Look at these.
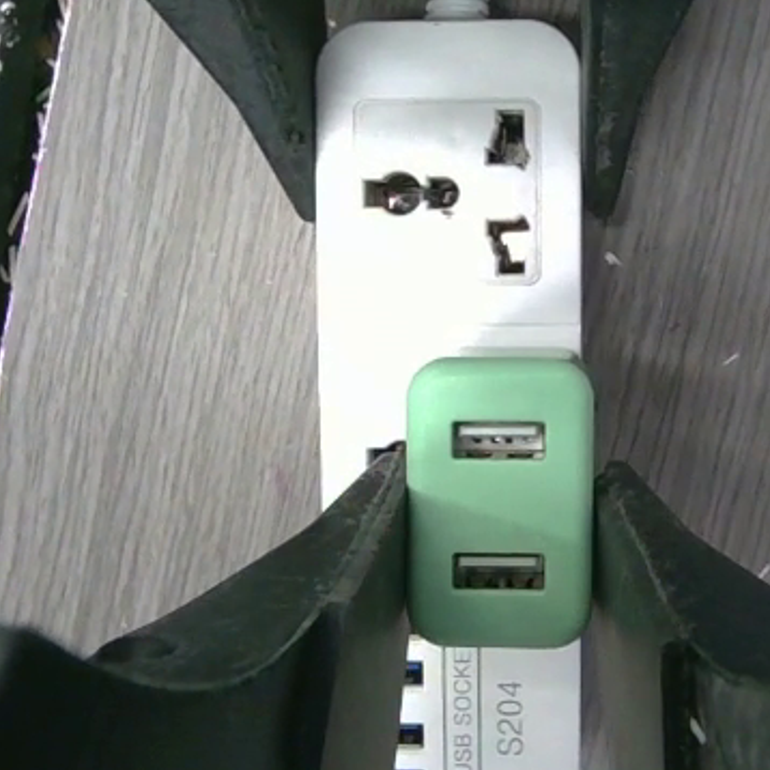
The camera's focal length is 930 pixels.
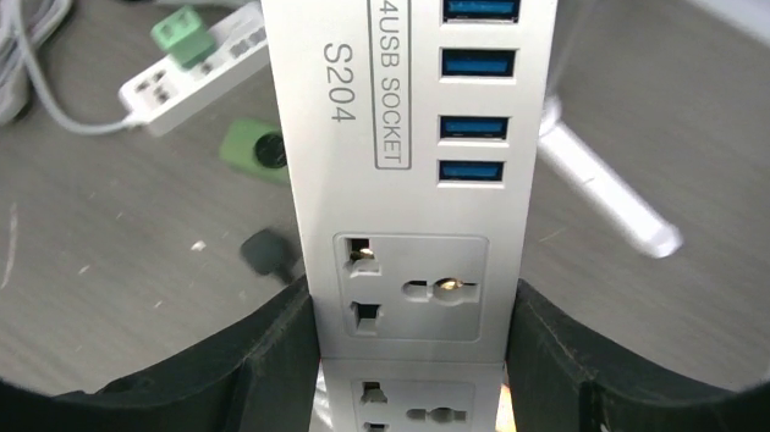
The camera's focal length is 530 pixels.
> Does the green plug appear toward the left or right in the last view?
left
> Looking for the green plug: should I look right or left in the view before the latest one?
right
